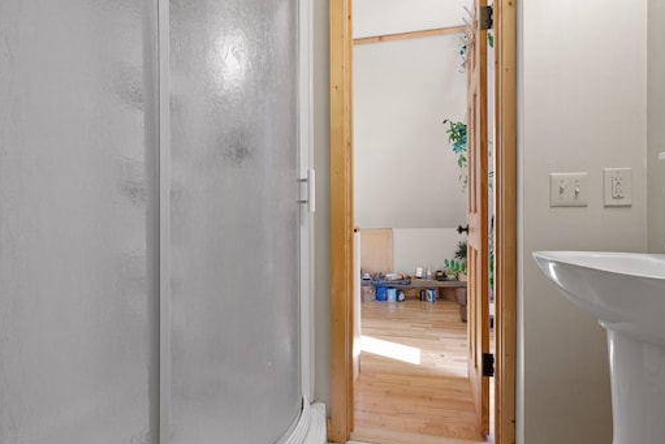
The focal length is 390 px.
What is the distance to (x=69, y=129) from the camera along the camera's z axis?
2.71ft

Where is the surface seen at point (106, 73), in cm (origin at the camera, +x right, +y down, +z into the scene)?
(-49, -32, 85)

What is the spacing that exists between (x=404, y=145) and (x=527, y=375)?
132 inches

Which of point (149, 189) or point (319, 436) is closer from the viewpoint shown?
point (149, 189)

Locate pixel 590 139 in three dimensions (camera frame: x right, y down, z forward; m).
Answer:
(0.85, -0.27, 1.27)

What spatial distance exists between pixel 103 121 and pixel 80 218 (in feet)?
0.69

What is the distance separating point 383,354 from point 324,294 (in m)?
1.14

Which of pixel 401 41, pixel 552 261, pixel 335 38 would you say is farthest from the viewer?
pixel 401 41

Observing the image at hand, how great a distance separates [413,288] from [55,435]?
371 cm

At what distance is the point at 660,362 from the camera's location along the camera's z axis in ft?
2.44

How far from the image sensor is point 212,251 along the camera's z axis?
3.49ft

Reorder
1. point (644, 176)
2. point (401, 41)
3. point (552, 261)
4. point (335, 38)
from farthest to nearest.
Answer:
point (401, 41) > point (335, 38) > point (644, 176) > point (552, 261)

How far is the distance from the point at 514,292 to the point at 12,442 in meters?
1.44

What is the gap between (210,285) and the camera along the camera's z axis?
1.06 metres

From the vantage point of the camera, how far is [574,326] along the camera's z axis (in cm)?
127

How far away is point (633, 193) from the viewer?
1246 millimetres

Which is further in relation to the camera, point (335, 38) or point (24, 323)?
point (335, 38)

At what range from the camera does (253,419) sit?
1.15m

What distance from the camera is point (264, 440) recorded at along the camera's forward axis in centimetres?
115

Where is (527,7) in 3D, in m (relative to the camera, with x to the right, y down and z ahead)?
(0.66, -0.72, 1.31)

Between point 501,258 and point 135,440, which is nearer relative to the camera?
point 135,440

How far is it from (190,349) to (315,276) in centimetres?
72

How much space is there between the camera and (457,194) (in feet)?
14.0
